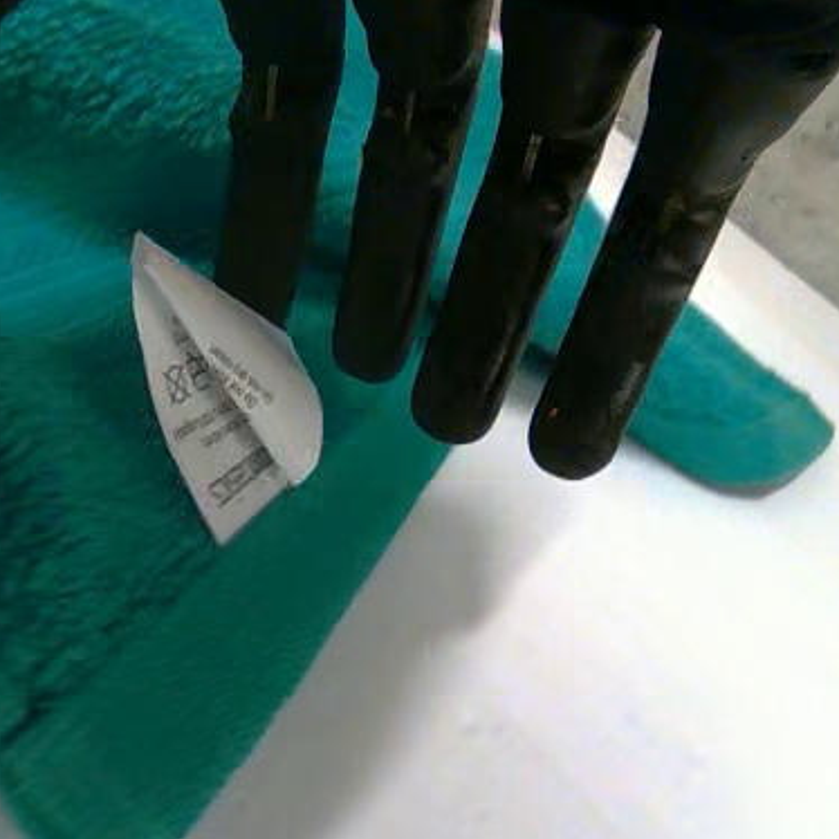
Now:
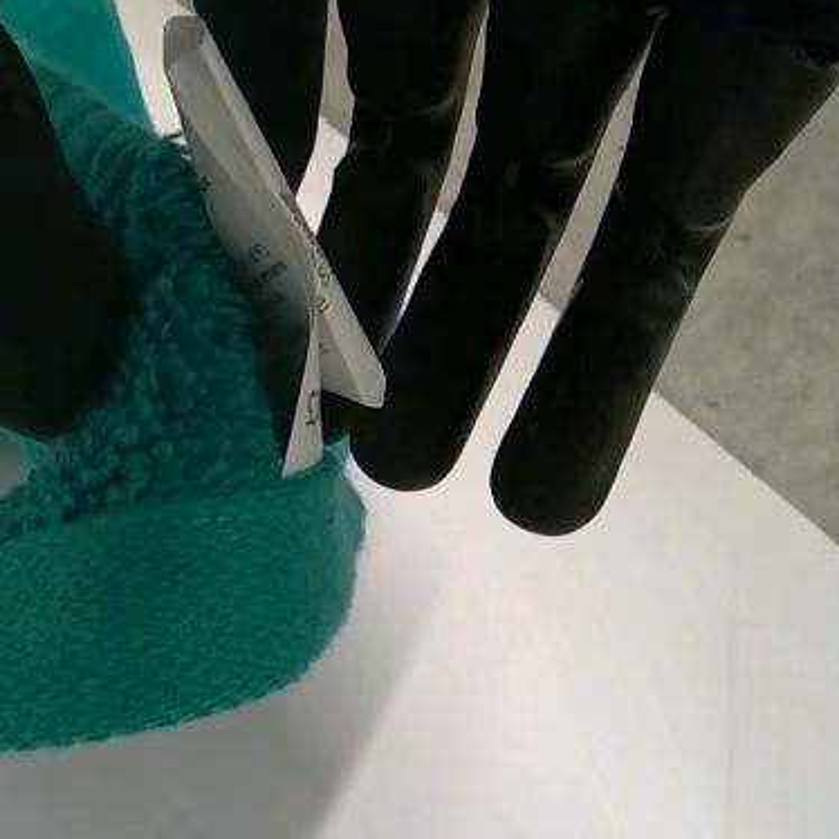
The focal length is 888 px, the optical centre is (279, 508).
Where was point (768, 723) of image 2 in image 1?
out of view
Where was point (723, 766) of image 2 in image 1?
out of view
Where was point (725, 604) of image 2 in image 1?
out of view
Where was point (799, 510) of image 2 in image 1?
out of view
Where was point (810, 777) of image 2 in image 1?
out of view
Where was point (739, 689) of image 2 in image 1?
out of view
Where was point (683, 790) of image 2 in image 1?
out of view
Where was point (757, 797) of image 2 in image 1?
out of view
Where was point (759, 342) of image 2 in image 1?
out of view
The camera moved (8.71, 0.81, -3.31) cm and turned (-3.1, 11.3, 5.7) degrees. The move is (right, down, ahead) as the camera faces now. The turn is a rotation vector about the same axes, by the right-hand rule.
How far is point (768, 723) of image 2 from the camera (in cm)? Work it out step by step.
Match in image 1: out of view, so can't triangulate
Depth ≈ 36.4 cm
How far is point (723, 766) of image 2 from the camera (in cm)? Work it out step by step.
Match in image 1: out of view, so can't triangulate
Depth ≈ 32.0 cm
